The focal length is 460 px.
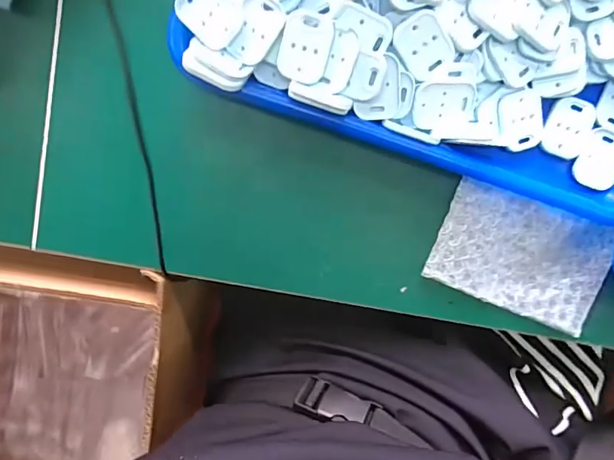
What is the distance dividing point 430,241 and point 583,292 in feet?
0.384

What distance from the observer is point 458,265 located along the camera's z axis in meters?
0.333

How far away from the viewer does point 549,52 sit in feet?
0.978

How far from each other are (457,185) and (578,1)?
5.34 inches

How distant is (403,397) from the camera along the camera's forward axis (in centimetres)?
34.2

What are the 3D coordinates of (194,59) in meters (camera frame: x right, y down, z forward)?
(-0.068, -0.103, 0.276)

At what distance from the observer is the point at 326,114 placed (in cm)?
29.7

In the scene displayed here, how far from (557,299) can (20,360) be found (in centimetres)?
71.9

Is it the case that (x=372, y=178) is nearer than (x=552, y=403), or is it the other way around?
(x=372, y=178)

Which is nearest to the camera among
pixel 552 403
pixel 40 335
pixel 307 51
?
pixel 307 51

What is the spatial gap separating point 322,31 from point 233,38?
0.180 feet

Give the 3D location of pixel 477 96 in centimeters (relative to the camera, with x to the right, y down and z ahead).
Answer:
(11.4, -9.0, 31.3)

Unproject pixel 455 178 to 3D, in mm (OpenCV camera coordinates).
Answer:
(104, -37, 330)

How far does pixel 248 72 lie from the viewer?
0.283 metres

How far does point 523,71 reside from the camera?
0.995ft

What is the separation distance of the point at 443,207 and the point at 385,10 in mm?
137

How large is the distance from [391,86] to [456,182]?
88 mm

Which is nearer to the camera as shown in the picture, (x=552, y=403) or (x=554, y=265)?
(x=554, y=265)

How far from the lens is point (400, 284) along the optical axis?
1.128 feet

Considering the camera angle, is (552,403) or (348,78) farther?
(552,403)

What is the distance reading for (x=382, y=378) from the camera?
1.146ft

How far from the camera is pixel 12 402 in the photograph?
711 millimetres

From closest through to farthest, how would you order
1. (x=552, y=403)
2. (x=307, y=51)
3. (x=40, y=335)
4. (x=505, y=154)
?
(x=307, y=51) < (x=505, y=154) < (x=552, y=403) < (x=40, y=335)
